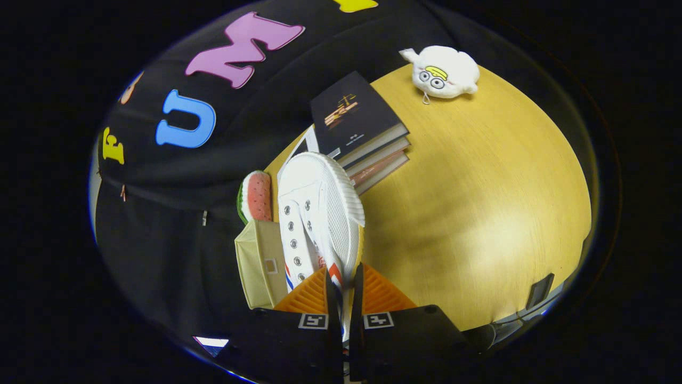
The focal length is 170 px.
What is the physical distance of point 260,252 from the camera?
13.21 inches

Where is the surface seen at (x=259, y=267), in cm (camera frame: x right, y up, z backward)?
(-29.1, -26.1, -49.1)

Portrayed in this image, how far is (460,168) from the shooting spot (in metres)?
0.270

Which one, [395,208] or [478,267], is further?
[395,208]

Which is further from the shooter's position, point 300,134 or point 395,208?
point 300,134

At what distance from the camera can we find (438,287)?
247 mm

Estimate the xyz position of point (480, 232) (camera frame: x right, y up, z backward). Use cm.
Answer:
(22.3, -6.4, -22.4)

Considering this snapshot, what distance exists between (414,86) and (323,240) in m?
0.506

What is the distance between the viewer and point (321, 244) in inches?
5.05

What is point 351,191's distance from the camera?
0.137 metres

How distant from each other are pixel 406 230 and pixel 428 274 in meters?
0.109

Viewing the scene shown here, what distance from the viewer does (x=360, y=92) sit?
12.39 inches

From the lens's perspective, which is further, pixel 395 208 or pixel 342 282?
pixel 395 208

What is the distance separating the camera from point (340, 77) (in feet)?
1.734

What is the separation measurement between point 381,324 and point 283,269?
0.356m

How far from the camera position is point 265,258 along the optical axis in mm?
337

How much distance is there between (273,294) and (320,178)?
1.051 feet
